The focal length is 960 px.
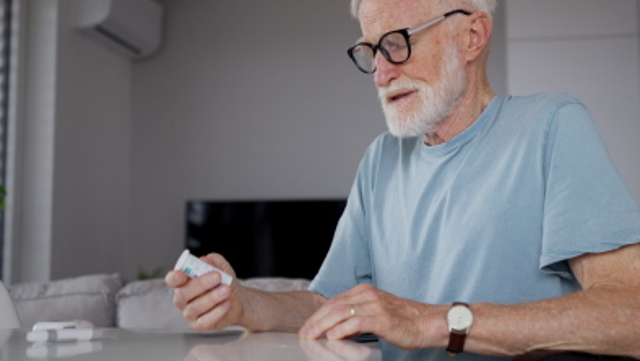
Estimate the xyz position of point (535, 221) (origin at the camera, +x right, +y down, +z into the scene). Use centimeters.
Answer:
(32, 6, 139)

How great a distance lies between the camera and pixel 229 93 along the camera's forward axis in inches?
249

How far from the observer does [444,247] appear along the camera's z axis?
4.80 feet

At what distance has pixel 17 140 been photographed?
5.20 meters

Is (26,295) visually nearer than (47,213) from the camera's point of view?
Yes

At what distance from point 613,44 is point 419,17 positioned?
3304 millimetres

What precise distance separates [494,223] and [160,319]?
1.15 m

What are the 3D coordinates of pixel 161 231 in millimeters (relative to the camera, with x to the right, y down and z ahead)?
(-1033, 334, 6317)

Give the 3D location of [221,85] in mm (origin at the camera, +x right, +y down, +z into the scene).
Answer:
(-648, -628, 6340)

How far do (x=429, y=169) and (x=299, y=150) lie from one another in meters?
4.64

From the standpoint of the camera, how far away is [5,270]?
16.9 ft

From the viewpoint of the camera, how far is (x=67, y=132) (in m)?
5.45

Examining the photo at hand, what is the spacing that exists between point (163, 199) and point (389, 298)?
5.34m

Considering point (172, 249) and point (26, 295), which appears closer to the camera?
point (26, 295)

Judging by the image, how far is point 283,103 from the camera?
6248 millimetres

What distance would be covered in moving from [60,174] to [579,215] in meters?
4.44

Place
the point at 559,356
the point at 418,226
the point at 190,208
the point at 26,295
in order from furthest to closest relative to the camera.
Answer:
1. the point at 190,208
2. the point at 26,295
3. the point at 418,226
4. the point at 559,356

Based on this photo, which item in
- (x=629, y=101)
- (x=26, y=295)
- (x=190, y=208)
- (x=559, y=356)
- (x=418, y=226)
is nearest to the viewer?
(x=559, y=356)

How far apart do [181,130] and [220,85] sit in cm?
40

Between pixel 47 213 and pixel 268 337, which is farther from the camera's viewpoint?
pixel 47 213

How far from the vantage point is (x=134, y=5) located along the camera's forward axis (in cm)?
577

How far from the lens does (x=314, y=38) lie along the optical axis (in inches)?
244

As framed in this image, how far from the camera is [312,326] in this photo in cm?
109
